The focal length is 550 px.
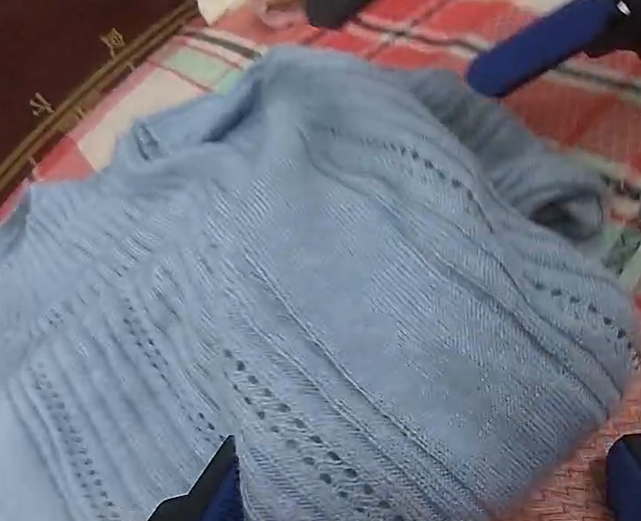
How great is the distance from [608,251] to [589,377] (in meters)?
0.05

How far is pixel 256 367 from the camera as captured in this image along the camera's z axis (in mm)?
119

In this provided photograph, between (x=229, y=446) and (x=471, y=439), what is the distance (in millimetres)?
50

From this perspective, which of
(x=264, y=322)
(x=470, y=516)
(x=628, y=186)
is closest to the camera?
(x=470, y=516)

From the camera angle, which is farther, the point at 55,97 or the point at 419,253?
the point at 55,97

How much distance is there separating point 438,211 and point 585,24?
88 mm

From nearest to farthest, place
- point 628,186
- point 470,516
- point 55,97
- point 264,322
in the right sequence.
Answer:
1. point 470,516
2. point 264,322
3. point 628,186
4. point 55,97

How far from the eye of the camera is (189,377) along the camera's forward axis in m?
0.13

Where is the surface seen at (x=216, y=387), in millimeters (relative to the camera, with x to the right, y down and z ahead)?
(-25, 28, 123)

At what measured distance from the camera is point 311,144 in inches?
5.89

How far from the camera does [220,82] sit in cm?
29.2

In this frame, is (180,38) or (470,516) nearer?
(470,516)

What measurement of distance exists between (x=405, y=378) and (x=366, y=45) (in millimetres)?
199

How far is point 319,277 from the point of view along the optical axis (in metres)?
0.12

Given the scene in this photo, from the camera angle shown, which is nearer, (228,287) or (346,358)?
(346,358)

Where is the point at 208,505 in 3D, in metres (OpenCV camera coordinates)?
(-0.022, 0.043, 0.092)

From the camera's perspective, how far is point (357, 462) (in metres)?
0.10

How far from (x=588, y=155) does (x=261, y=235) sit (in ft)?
0.34

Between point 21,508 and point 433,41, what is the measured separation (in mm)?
245

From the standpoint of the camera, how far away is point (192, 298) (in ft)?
0.47

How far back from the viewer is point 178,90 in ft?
1.01

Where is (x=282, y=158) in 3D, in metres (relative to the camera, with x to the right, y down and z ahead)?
(-0.011, -0.027, 0.148)

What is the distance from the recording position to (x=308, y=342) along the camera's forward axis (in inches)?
4.59
